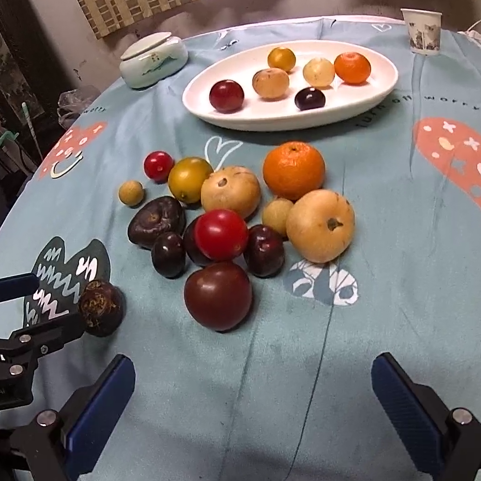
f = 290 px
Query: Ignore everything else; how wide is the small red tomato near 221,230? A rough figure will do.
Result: approximately 3 cm
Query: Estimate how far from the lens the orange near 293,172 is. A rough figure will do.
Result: approximately 19 cm
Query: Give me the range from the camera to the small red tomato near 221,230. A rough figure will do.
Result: approximately 16 cm
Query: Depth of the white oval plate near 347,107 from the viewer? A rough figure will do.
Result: approximately 20 cm
